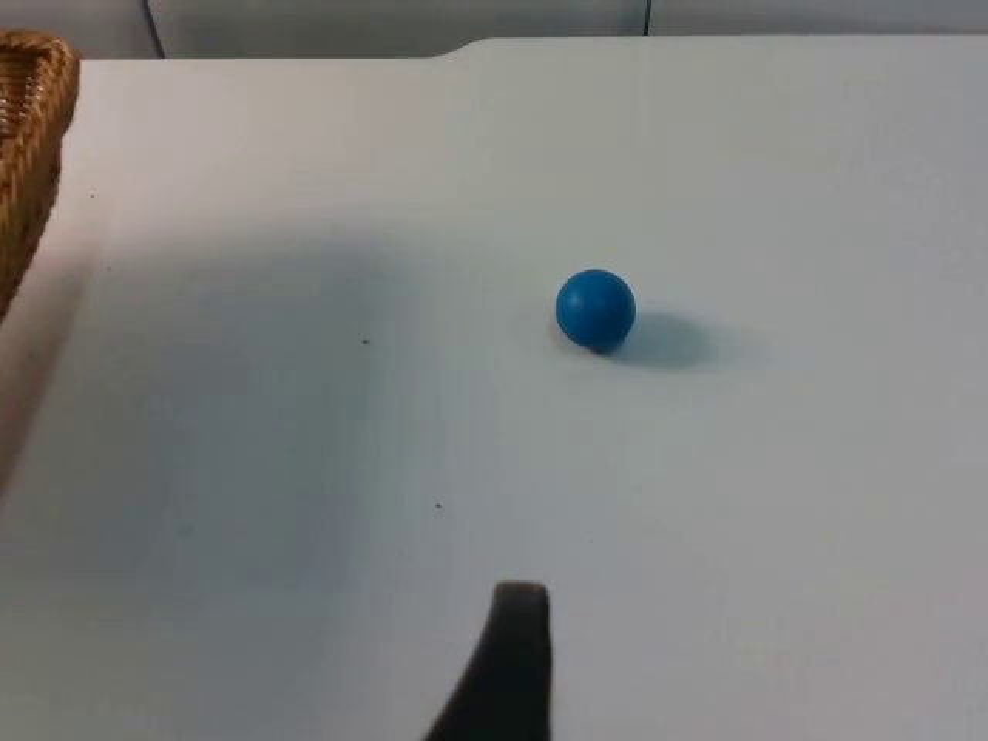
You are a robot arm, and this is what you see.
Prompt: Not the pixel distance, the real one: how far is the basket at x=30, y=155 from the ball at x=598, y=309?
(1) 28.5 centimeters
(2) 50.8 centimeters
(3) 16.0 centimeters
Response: 1

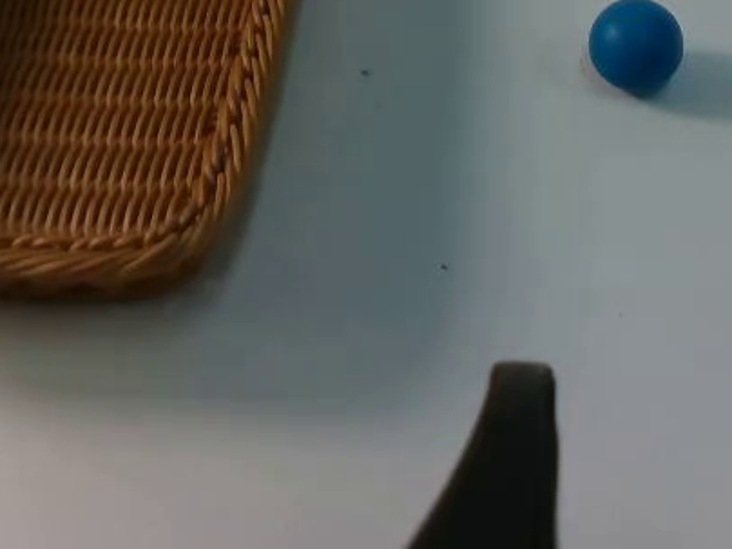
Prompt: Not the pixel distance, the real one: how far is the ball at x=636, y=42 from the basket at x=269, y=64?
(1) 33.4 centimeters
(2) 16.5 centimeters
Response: 2

